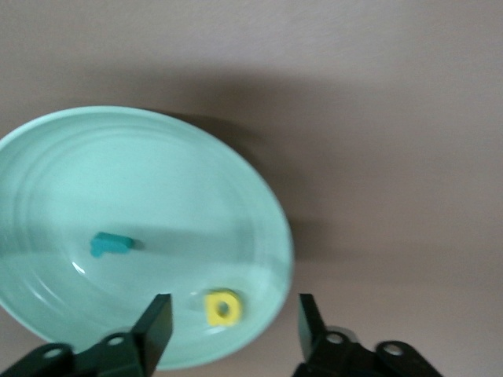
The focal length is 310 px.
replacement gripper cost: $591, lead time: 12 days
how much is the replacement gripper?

The replacement gripper costs $591.

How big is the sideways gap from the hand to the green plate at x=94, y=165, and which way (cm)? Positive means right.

-8.9

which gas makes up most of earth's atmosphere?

nitrogen

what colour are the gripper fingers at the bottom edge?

black

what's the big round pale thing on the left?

a plate

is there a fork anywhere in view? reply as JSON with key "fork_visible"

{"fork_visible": false}

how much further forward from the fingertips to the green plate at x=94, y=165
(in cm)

3.1

